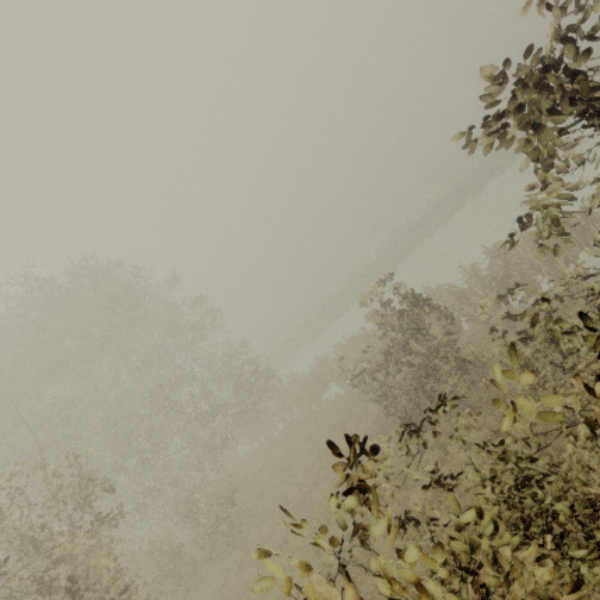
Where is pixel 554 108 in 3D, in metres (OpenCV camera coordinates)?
(2.01, -1.55, 3.77)

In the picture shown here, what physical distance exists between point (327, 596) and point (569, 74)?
4181 millimetres

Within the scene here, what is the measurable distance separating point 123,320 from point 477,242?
2196 centimetres

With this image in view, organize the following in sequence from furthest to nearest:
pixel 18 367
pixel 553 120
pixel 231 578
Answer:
pixel 18 367, pixel 231 578, pixel 553 120

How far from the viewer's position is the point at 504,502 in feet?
15.2

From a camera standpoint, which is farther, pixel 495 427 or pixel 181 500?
pixel 181 500

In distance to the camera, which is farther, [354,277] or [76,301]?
[354,277]

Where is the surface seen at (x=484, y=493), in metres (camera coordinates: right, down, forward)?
(1.82, 1.94, 4.88)

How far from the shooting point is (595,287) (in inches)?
206

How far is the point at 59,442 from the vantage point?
15.6 meters

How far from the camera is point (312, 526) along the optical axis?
49.0ft

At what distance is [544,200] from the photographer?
3.63 metres

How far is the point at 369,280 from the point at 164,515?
93.5ft

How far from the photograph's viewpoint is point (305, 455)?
19800mm

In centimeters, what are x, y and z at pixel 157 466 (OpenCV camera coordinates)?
(-635, 727, 1941)

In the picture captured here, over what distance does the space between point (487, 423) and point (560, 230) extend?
27.6ft

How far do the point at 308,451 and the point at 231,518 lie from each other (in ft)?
14.1

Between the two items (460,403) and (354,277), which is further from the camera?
(354,277)

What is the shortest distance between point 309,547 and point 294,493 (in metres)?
3.71

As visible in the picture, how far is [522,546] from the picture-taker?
4108 mm

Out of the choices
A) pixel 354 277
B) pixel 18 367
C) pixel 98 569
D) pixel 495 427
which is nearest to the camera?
pixel 98 569

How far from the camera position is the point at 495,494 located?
4.75 metres
